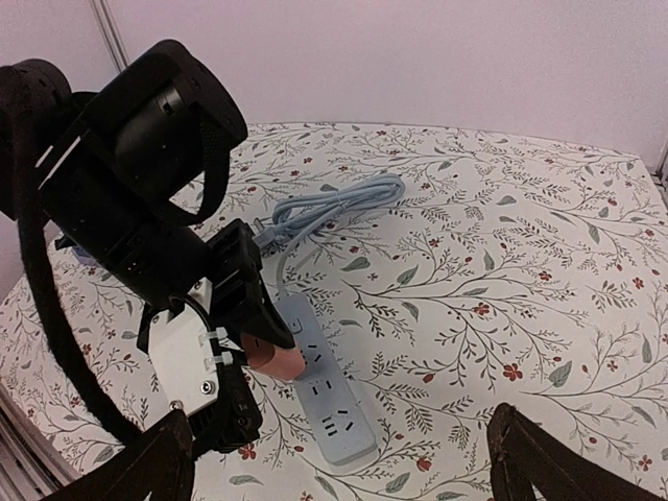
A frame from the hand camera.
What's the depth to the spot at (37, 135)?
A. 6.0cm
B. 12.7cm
B.
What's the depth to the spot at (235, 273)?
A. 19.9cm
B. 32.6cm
A.
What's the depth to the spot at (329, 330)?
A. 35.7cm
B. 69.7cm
A.
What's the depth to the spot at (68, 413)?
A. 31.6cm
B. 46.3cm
A.
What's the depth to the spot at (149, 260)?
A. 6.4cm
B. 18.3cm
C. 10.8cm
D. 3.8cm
B.
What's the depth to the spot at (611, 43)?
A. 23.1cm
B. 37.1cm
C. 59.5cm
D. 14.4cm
B.
